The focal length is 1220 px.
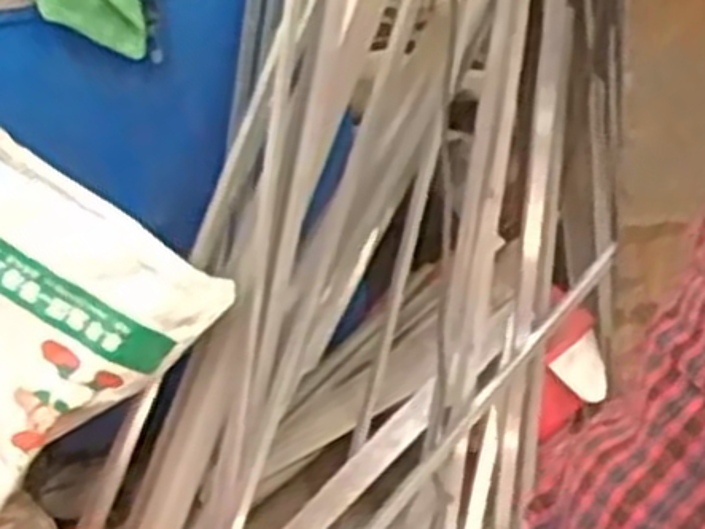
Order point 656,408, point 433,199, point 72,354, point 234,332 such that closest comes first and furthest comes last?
point 656,408, point 72,354, point 234,332, point 433,199

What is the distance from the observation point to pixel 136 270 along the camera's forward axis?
142.3cm

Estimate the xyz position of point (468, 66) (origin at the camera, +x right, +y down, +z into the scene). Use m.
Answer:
(0.157, -0.267, 1.671)

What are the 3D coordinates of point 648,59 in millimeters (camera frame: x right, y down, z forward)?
(346, -238, 1451)

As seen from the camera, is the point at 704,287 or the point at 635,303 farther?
the point at 635,303

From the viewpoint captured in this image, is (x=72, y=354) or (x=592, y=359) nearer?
(x=72, y=354)

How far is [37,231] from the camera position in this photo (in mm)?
1413

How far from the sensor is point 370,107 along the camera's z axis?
5.254 feet

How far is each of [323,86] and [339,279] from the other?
290mm

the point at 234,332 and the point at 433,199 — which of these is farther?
the point at 433,199

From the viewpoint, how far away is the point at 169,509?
1607 mm

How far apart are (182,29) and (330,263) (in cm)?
37.3

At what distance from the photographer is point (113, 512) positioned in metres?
1.61

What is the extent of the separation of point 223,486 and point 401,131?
53.0 centimetres

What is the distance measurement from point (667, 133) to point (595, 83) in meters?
0.15

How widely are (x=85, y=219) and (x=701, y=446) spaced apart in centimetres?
113.6

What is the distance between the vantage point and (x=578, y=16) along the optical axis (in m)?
1.59

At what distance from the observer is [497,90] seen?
5.261ft

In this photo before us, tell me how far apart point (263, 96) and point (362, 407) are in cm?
48.5

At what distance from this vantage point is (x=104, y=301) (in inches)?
55.31

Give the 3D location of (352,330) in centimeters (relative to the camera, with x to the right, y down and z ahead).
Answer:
(0.0, 9.6, 175.9)

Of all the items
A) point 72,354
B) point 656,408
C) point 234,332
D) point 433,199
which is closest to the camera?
point 656,408

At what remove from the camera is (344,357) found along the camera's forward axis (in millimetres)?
1751
